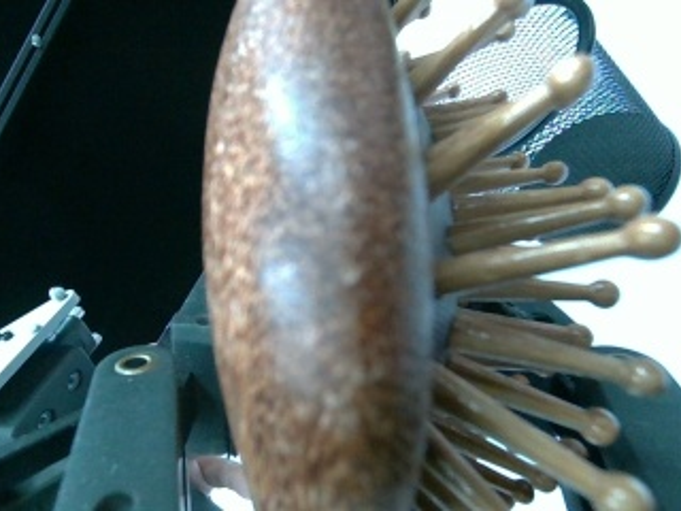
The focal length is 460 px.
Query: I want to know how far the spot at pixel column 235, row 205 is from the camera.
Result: Maybe 55 mm.
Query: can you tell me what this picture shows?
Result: it's a close-up side view of a brown hairbrush with ball-tipped bristles, with dark gripper parts around it and a black mesh object behind it.
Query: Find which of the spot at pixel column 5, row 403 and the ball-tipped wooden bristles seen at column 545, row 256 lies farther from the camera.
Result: I'd go with the spot at pixel column 5, row 403.
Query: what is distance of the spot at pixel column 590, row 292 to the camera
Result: About 81 mm from the camera.
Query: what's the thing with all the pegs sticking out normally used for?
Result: it's a hairbrush, so it's normally used for brushing and detangling hair.
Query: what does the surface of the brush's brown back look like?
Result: it has a speckled, grainy brown look with a glossy shine.
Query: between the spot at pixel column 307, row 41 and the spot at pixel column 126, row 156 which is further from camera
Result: That would be the spot at pixel column 126, row 156.
